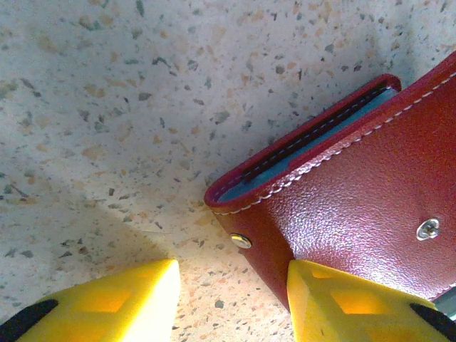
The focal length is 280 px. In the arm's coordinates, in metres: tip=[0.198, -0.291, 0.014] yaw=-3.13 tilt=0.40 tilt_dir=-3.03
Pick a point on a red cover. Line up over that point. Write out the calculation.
Red cover: at (347, 206)
Where the gripper would land: (225, 260)
Gap right in the image ≈ 0.033 m
Gap up in the image ≈ 0.025 m
Image right, in the arm's axes = (cos(yaw), sin(yaw)) = (cos(-3.13), sin(-3.13)) = (-1.000, -0.012)
Image up, in the arm's axes = (-sin(yaw), cos(yaw)) = (0.012, -1.000)
Move = gap right × image right + gap up × image up = 0.033 × (-1.000, -0.012) + 0.025 × (0.012, -1.000) = (-0.033, -0.025) m
Target = tip + move = (0.198, -0.291) + (-0.033, -0.025) = (0.165, -0.316) m
Distance to move = √((-0.033)² + (-0.025)²) = 0.041 m
Lined up before moving (within 0.02 m)? 0.041 ≥ 0.02, so no
